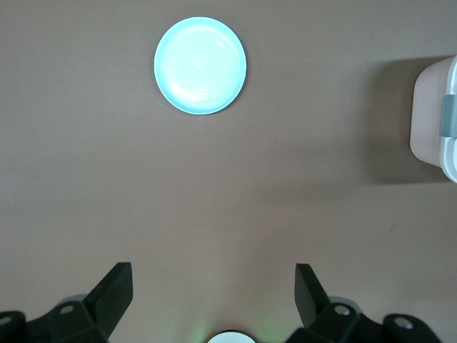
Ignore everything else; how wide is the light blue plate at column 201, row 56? roughly 0.183 m
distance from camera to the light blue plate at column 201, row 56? roughly 0.553 m
